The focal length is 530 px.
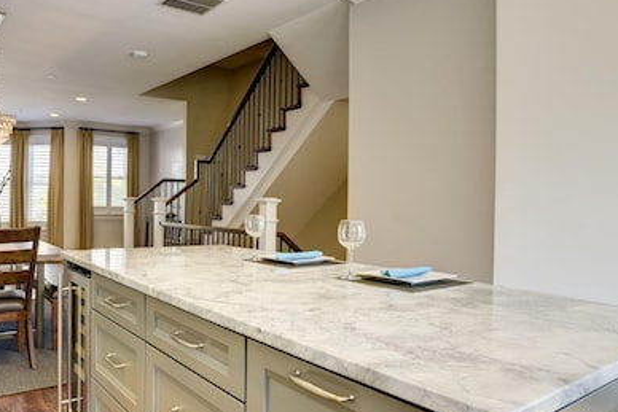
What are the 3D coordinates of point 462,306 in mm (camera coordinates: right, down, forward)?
(420, 276, 1486)

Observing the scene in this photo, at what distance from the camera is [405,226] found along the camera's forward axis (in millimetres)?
3480

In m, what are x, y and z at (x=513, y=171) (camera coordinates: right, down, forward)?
(1.11, -0.19, 2.96)

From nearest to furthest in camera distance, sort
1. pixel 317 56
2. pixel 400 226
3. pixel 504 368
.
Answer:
pixel 504 368, pixel 400 226, pixel 317 56

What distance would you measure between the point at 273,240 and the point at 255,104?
221cm

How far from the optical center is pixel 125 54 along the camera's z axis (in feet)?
17.1

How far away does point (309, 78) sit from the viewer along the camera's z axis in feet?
15.5

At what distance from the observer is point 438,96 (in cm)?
332

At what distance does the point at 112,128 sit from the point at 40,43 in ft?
18.0

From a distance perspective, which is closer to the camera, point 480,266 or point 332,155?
point 480,266

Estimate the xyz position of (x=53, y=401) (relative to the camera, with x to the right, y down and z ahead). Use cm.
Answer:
(-149, 114, 297)

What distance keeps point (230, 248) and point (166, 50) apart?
299 cm

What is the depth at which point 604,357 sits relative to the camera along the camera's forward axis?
1028mm

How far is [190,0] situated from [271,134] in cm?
190

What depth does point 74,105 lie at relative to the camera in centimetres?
796

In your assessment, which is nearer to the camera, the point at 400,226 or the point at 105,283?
the point at 105,283

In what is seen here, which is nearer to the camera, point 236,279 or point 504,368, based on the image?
point 504,368

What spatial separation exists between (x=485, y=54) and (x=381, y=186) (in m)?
1.06

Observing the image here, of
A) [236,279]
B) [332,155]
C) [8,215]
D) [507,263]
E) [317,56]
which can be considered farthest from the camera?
[8,215]

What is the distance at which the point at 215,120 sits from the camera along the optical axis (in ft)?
25.5

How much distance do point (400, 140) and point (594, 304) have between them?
2.11 metres

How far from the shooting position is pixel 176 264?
217 centimetres

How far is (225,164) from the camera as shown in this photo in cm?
651
